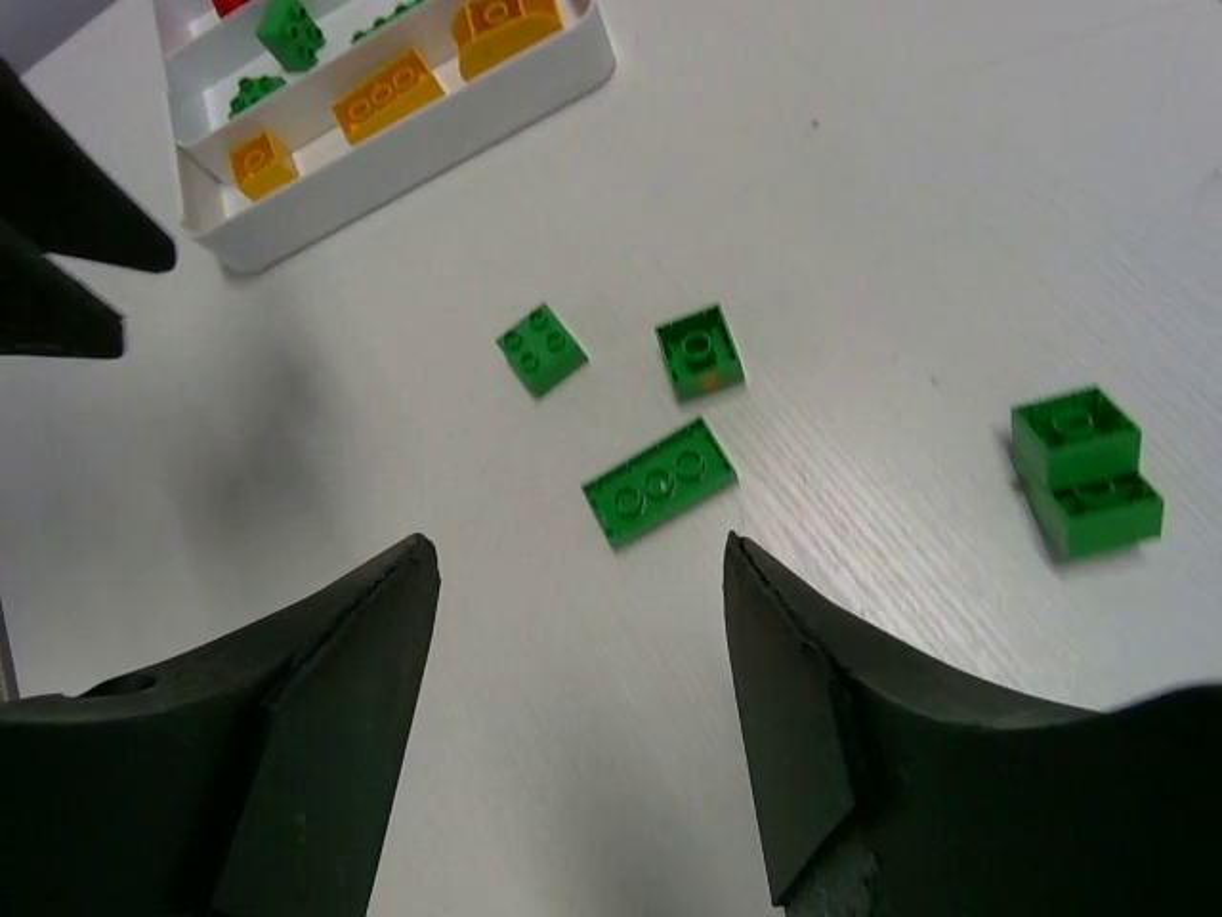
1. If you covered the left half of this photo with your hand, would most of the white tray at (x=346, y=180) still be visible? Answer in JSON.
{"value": "no"}
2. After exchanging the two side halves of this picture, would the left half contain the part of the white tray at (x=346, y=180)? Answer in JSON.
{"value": "no"}
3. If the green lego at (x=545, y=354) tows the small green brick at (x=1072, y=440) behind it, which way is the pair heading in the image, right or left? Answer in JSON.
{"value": "left"}
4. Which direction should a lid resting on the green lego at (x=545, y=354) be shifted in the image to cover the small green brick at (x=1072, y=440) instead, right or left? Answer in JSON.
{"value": "right"}
